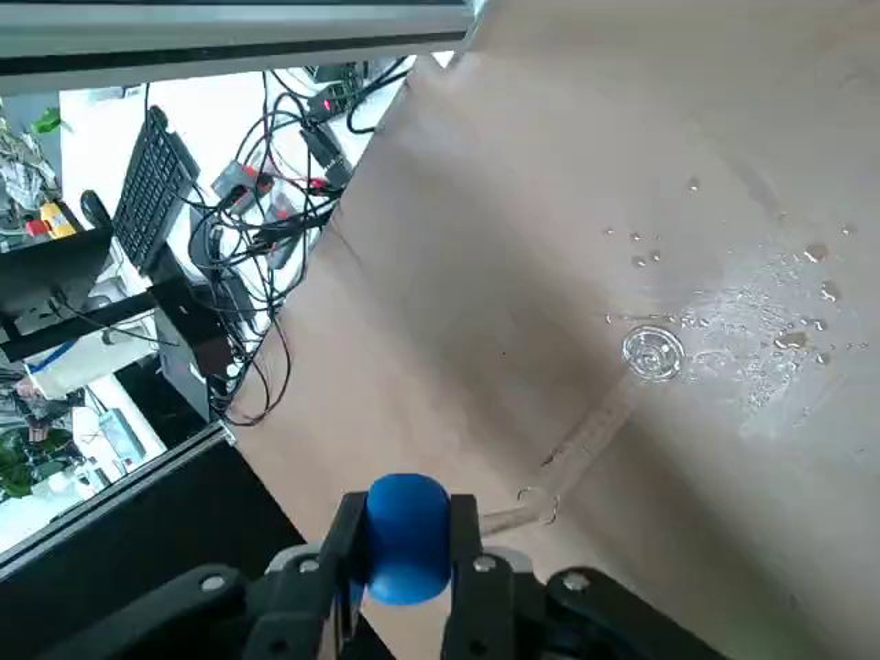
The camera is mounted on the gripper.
How far off is the pipette located at x=409, y=563 from whoever took this picture?
Answer:
0.129 meters.
How far off is the cylinder located at x=652, y=354 from whoever took this picture?
Answer:
0.528 meters.
I need to line up with the cylinder located at x=652, y=354. How far sideways?
Answer:
0.217 meters right.
